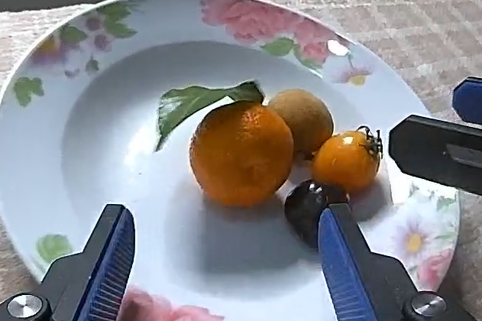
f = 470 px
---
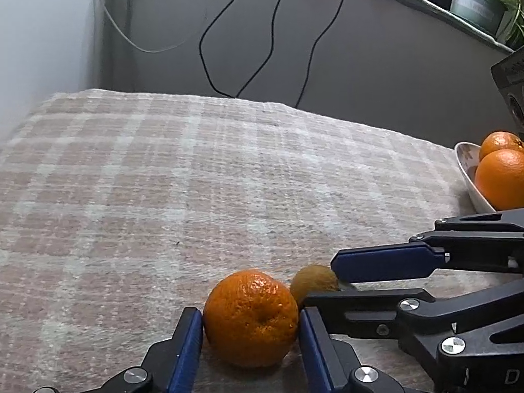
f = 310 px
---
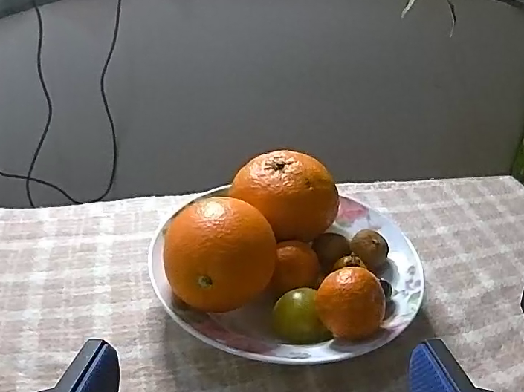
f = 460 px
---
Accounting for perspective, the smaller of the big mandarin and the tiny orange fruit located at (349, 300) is the tiny orange fruit.
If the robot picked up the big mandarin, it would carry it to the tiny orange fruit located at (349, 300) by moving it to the right in the frame.
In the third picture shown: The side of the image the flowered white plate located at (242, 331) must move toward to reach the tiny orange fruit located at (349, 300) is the right.
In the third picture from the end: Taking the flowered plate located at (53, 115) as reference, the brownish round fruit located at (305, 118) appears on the right side in the photo.
